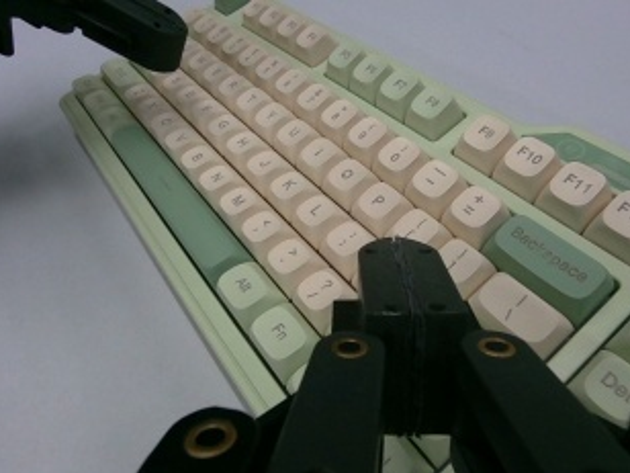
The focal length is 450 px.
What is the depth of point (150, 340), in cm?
17.8
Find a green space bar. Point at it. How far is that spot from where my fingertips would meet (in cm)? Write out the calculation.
Where the fingertips would meet: at (390, 271), depth ~ 11.2 cm
Green space bar: at (213, 246), depth ~ 16.5 cm
Ahead = object depth - fingertip depth = 16.5 - 11.2 = 5.3 cm
Right of the fingertips ~ -6.1 cm
Down from the fingertips ~ -0.6 cm
Distance = sqrt(ahead**2 + right**2 + down**2) = sqrt(5.3**2 + (-6.1)**2 + (-0.6)**2) = 8.1 cm
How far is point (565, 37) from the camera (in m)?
0.25
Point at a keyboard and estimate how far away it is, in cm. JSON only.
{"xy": [293, 150], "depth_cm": 18.8}
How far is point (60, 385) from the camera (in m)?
0.17
